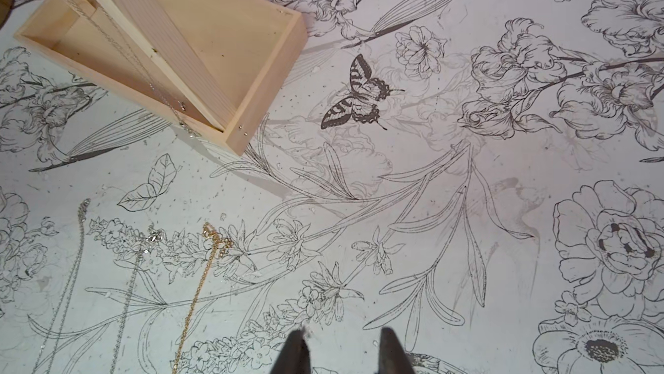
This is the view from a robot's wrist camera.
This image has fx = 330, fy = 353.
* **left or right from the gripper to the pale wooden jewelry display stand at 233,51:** left
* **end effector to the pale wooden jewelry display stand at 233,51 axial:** 33.5 cm
